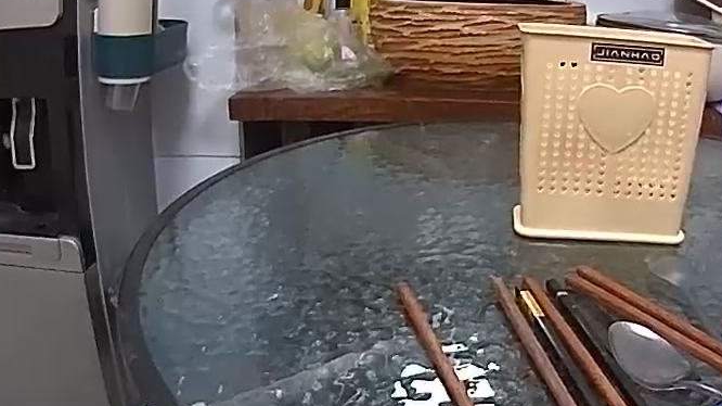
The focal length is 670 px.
<question>Does the cream utensil holder measure wider than 32 centimeters across? Yes or no?</question>
<answer>No</answer>
<question>Given the metal spoon and the cream utensil holder, return the one farther from the camera.</question>
<answer>cream utensil holder</answer>
